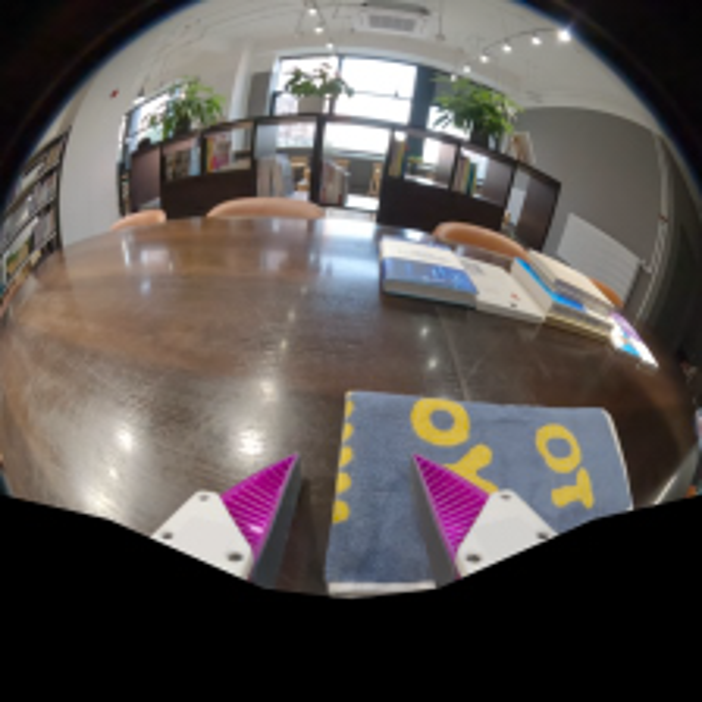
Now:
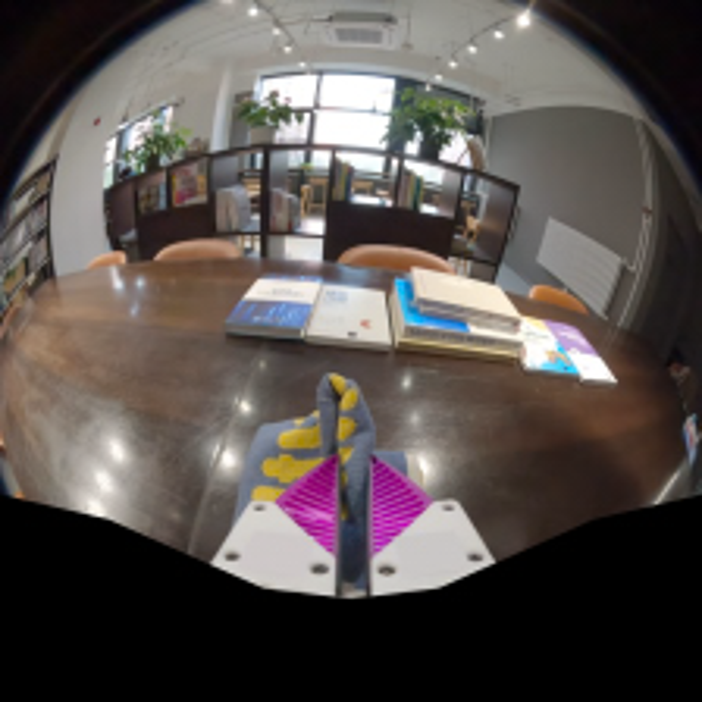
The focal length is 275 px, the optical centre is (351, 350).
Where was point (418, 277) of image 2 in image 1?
[540, 259]
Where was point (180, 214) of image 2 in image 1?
[215, 180]
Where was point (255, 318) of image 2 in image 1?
[423, 277]
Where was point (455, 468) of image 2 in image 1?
[613, 421]
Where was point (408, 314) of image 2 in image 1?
[548, 292]
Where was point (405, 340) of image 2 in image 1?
[550, 314]
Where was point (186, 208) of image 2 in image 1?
[223, 174]
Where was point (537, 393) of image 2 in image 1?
[625, 368]
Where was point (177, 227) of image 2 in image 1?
[210, 194]
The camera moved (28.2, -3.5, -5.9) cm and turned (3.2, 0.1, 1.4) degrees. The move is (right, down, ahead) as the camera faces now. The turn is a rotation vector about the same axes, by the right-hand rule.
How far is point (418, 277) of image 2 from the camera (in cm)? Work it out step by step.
In image 1: (540, 259)
Lens distortion: too large to triangulate
Depth ≈ 56.0 cm
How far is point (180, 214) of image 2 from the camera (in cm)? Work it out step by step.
In image 1: (215, 180)
Lens distortion: too large to triangulate
Depth ≈ 138.9 cm
